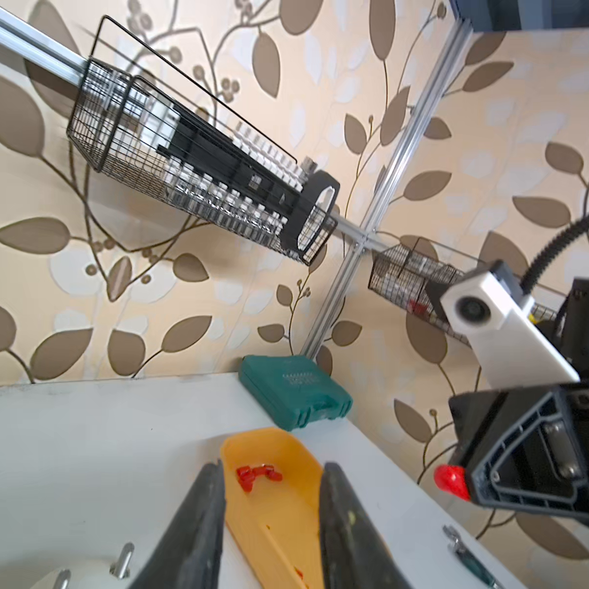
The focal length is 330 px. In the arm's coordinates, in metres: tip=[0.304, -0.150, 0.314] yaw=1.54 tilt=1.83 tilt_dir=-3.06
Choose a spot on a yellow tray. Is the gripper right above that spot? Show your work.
Yellow tray: pixel (281, 524)
Spot straight below the gripper: below the image
Error right in the image: about 0.135 m
Error up in the image: about 0.312 m
Image right, in the arm's axes = (cos(yaw), sin(yaw)) = (cos(1.54), sin(1.54)) = (0.031, 1.000)
Image up, in the arm's axes = (-sin(yaw), cos(yaw)) = (-1.000, 0.031)
Move = error right * image right + error up * image up = 0.135 * (0.031, 1.000) + 0.312 * (-1.000, 0.031) = (-0.308, 0.145) m
Goal = tip + move = (0.304, -0.150) + (-0.308, 0.145) = (-0.004, -0.005) m
Distance to move = sqrt((-0.308)^2 + 0.145^2) = 0.340 m
Lined up (within 0.02 m)? 0.340 >= 0.02, so no
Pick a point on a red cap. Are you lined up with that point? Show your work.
Red cap: pixel (448, 475)
Spot straight below the gripper: below the image
Error right in the image: about 0.109 m
Error up in the image: about 0.072 m
Image right, in the arm's axes = (cos(yaw), sin(yaw)) = (cos(1.54), sin(1.54)) = (0.031, 1.000)
Image up, in the arm's axes = (-sin(yaw), cos(yaw)) = (-1.000, 0.031)
Move = error right * image right + error up * image up = 0.109 * (0.031, 1.000) + 0.072 * (-1.000, 0.031) = (-0.069, 0.111) m
Goal = tip + move = (0.304, -0.150) + (-0.069, 0.111) = (0.235, -0.039) m
Distance to move = sqrt((-0.069)^2 + 0.111^2) = 0.131 m
Lined up (within 0.02 m)? 0.131 >= 0.02, so no
